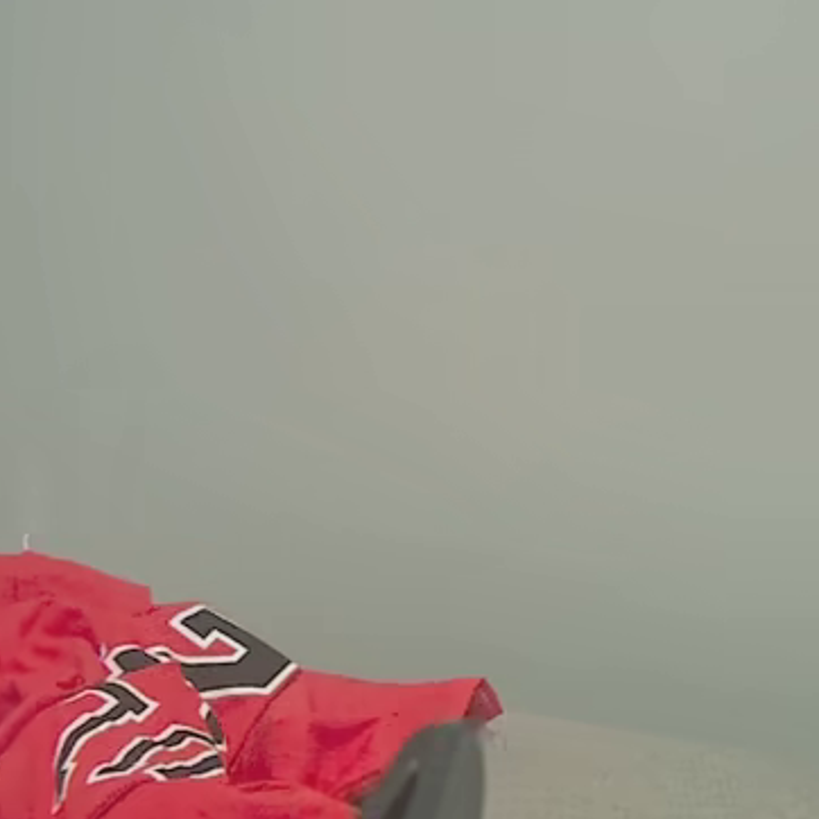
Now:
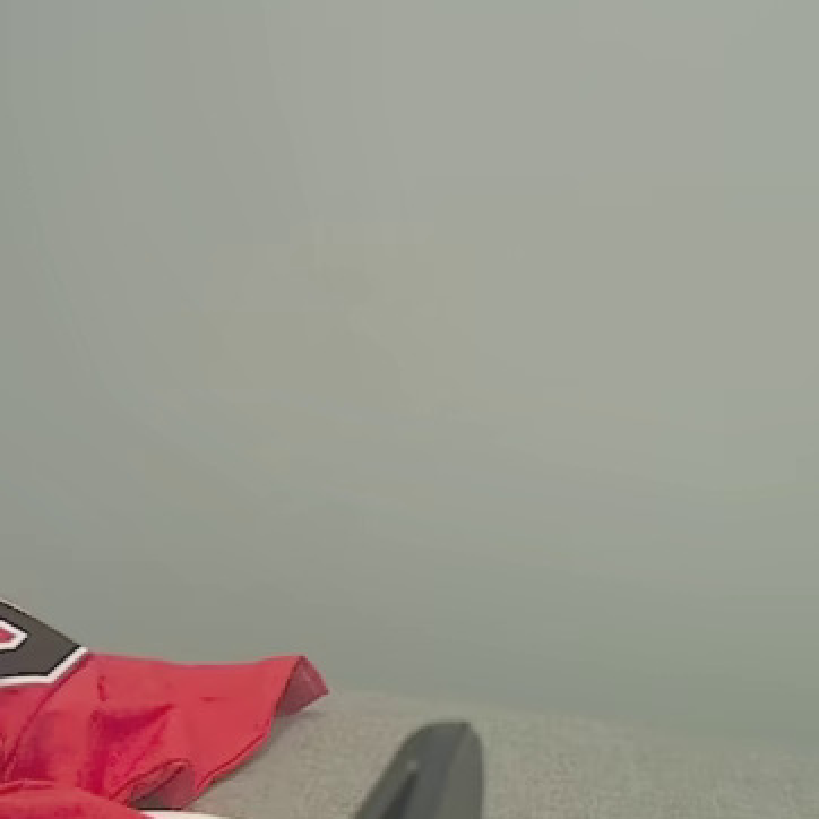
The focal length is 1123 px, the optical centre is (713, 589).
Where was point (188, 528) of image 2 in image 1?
[352, 553]
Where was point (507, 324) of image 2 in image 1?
[659, 368]
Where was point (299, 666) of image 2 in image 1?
[480, 687]
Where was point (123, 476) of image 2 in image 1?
[296, 503]
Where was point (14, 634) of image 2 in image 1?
[236, 648]
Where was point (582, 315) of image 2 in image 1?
[730, 361]
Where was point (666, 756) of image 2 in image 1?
[817, 787]
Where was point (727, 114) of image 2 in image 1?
out of view
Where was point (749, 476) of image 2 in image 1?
out of view
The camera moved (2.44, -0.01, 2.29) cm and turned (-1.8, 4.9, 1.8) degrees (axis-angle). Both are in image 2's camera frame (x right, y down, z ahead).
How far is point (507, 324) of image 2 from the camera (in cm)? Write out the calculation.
Same point in image 1: (659, 368)
Lens distortion: small
With the camera's turn undone = (659, 368) rotated by (1.8, -4.9, -1.8) degrees = (554, 333)
Disparity in x = 554 − 507 = 47 px
Pixels from centre = 554 − 713 = -159 px
Depth = (focal length × move right − pixels from centre × move ahead) ÷ disparity = (1123 × 2.44 − (-159) × 2.29) ÷ 47 = (2740.12 − (-364.11)) ÷ 47 = 3104.23 ÷ 47 = 66.0 cm
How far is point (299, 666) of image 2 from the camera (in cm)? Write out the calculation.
Same point in image 1: (480, 687)
Lens distortion: small
With the camera's turn undone = (480, 687) rotated by (1.8, -4.9, -1.8) degrees = (381, 662)
Disparity in x = 381 − 299 = 82 px
Pixels from centre = 381 − 713 = -332 px
Depth = (focal length × move right − pixels from centre × move ahead) ÷ disparity = (1123 × 2.44 − (-332) × 2.29) ÷ 82 = (2740.12 − (-760.28)) ÷ 82 = 3500.4 ÷ 82 = 42.7 cm
